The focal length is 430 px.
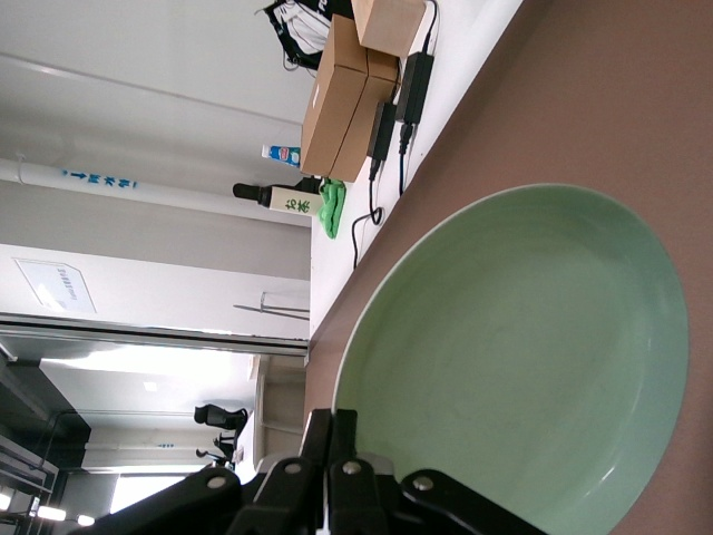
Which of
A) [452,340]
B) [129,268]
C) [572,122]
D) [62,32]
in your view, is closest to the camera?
[452,340]

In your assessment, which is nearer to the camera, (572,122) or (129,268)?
(572,122)

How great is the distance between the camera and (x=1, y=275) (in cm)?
262.8

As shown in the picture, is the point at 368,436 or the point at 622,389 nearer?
the point at 368,436

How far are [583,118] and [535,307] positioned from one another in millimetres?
242

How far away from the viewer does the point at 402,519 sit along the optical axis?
0.351 feet

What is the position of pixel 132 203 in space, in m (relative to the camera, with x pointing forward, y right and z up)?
(2.702, -1.435, 0.434)

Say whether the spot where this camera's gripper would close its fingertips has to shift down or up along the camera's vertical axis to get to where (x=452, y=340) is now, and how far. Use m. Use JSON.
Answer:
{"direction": "up", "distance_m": 0.034}

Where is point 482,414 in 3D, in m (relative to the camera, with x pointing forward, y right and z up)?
(0.191, 0.054, -0.063)

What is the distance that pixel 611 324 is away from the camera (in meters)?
0.187

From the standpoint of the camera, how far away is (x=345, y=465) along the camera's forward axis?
0.118 m

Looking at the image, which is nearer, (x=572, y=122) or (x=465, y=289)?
(x=465, y=289)

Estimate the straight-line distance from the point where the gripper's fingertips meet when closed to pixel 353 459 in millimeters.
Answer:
45

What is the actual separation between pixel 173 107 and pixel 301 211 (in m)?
1.664

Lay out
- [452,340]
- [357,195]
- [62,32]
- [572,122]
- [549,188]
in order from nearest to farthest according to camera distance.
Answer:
[549,188], [452,340], [572,122], [357,195], [62,32]

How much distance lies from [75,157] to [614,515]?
324.0 centimetres

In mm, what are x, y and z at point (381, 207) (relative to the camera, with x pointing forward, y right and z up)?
(810, 40, 121)

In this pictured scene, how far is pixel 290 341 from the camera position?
1.262 meters

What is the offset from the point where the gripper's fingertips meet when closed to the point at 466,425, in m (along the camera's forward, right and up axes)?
(0.025, 0.057, -0.005)

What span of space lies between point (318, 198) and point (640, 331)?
115.2cm

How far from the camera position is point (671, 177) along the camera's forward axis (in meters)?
0.270

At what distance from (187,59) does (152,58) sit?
0.184 m

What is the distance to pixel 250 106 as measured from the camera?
249.3 centimetres

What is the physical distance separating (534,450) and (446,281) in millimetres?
95

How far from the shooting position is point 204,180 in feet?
9.406

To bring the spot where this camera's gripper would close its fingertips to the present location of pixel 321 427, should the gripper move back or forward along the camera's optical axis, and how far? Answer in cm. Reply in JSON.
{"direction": "back", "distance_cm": 2.0}

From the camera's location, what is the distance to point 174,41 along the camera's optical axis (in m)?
2.194
